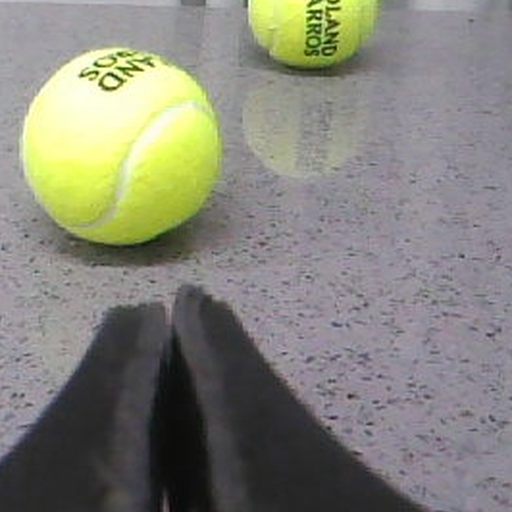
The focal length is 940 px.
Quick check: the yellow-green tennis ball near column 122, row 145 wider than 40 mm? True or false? true
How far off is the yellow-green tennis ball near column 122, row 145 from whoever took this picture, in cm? Maybe 29.9 cm.
